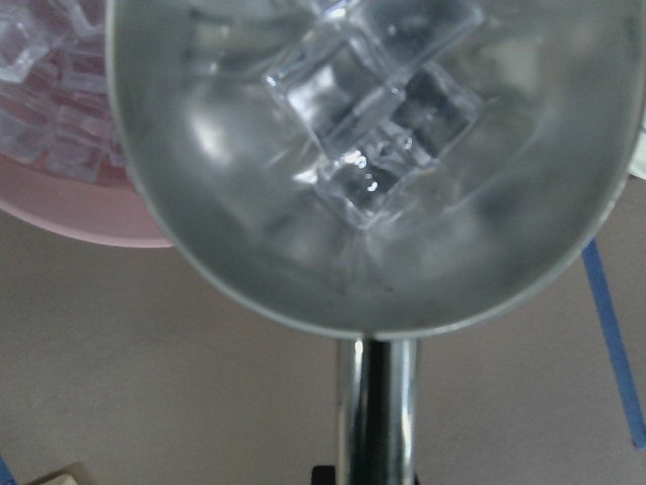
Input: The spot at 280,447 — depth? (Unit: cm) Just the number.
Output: 30.2
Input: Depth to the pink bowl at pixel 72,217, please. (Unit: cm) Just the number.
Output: 19.2
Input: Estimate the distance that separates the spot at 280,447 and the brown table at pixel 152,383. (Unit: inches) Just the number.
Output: 3.6
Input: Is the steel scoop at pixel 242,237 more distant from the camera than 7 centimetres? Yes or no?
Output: yes
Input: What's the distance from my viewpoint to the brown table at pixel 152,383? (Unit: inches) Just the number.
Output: 11.5
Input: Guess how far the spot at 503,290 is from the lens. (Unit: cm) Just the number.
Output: 10.3
